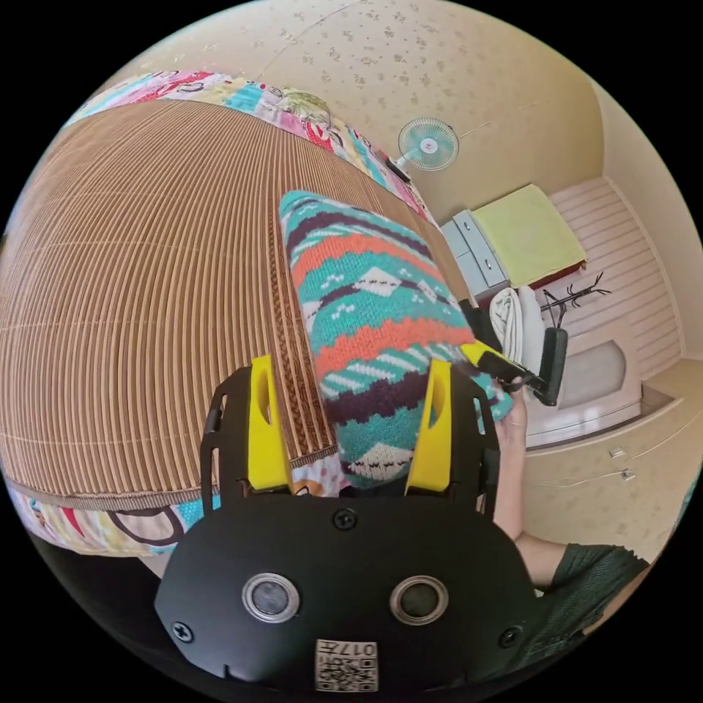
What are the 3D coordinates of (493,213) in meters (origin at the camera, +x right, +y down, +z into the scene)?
(1.861, -1.966, 1.980)

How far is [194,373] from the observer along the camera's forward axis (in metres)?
0.168

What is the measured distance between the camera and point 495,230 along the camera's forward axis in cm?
201.6

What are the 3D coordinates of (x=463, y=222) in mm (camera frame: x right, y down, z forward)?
(1432, -1808, 2157)

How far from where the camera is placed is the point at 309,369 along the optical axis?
263mm

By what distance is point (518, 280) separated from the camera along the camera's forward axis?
1.939 metres

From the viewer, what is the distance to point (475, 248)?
211.2cm

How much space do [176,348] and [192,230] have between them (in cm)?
16.9

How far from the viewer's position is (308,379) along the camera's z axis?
0.258 meters

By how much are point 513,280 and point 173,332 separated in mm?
2961

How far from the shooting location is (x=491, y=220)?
2021 millimetres

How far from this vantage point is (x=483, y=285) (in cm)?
211.9

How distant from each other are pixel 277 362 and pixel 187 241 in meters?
0.205

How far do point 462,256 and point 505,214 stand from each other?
0.935m

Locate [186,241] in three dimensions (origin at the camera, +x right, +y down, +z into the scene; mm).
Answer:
(-216, -151, 184)

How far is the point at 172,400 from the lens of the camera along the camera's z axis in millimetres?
146
